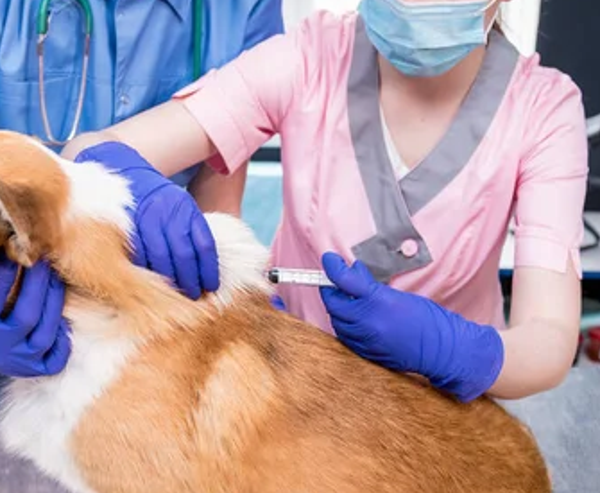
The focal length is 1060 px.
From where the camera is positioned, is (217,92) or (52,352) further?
(217,92)

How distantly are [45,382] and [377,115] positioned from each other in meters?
0.65

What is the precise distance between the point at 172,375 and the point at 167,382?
1 cm

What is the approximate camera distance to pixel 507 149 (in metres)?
1.54

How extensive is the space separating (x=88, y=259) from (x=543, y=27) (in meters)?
2.64

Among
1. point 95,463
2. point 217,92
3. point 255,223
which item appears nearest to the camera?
point 95,463

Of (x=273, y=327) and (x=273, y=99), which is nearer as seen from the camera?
(x=273, y=327)

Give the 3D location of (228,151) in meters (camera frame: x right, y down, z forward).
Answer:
(-0.11, -0.15, 1.61)

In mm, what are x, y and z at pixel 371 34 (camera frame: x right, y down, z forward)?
(104, -307, 1538)

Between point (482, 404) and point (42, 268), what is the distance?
0.59 m

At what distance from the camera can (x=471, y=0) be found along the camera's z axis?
1.46 m

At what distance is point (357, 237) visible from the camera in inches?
62.7

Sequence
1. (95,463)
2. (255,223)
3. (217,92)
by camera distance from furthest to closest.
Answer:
(255,223), (217,92), (95,463)

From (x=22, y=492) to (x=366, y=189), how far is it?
0.66m

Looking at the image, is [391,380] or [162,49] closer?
[391,380]

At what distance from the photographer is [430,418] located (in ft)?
4.33

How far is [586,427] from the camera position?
172 cm

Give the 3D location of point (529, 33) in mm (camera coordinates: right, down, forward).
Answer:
(764, -712, 3571)

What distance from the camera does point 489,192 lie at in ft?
5.10

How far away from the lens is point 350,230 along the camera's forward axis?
1595 millimetres

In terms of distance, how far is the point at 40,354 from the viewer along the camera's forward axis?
3.97 feet

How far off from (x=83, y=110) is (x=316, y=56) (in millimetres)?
426

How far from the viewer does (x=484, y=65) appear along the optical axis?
159cm
